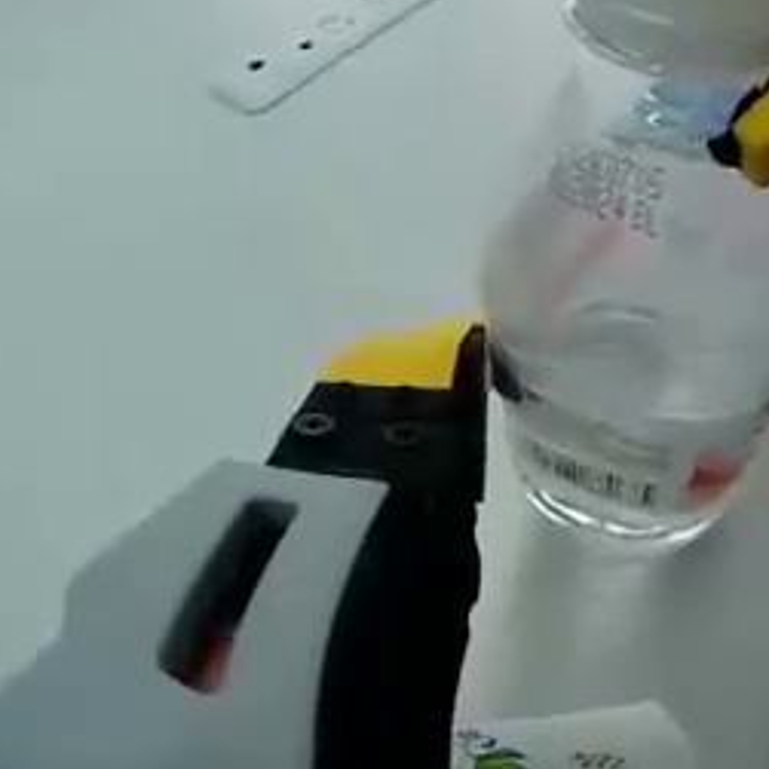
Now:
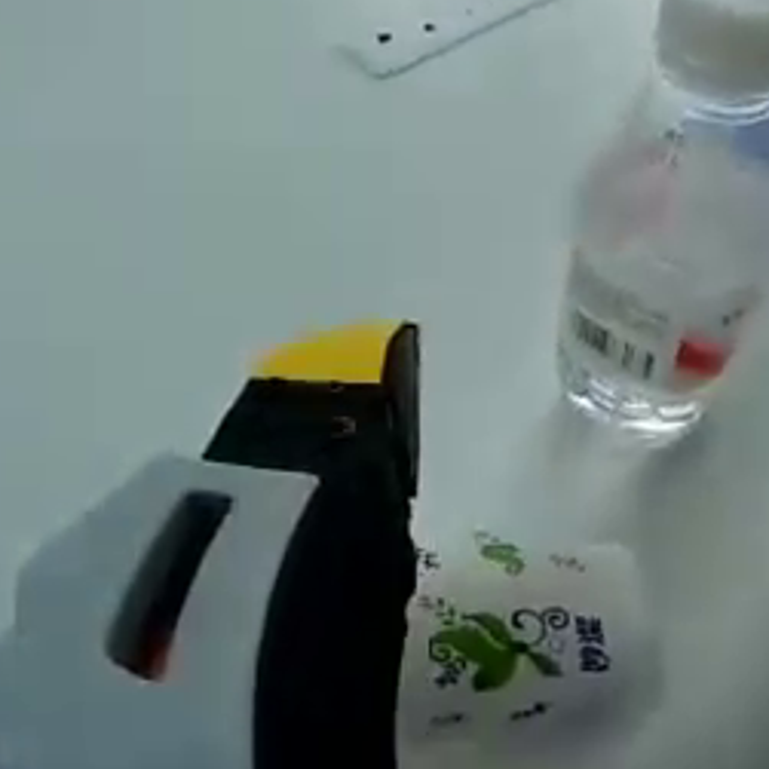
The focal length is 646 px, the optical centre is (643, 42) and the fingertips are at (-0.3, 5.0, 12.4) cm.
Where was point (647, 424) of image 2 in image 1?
[651, 539]
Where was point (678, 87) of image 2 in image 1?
[625, 65]
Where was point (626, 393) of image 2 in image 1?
[613, 521]
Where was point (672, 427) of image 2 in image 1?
[684, 534]
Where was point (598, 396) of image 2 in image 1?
[575, 519]
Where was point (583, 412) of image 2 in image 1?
[558, 523]
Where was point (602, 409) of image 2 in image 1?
[583, 529]
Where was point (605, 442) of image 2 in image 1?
[596, 551]
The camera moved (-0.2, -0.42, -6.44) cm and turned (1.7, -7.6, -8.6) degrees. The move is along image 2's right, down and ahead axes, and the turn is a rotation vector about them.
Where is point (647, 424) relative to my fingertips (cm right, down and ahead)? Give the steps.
In image 1: (651, 539)
Lens distortion: too large to triangulate
Depth by eye: about 18.5 cm
Right of the camera: about 0.2 cm
Down from the camera: about 12.5 cm
From the fingertips = (right, down, depth) - fingertips = (0.2, 12.5, 18.5) - (-0.3, 5.0, 12.4) = (0.5, 7.5, 6.1) cm
Between the fingers? no
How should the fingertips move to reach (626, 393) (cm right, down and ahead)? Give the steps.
In image 1: (613, 521)
Lens distortion: too large to triangulate
Depth by eye: about 17.4 cm
Right of the camera: about -0.5 cm
Down from the camera: about 10.6 cm
From the fingertips = (right, down, depth) - fingertips = (-0.5, 10.6, 17.4) - (-0.3, 5.0, 12.4) = (-0.2, 5.6, 5.0) cm
Between the fingers? no
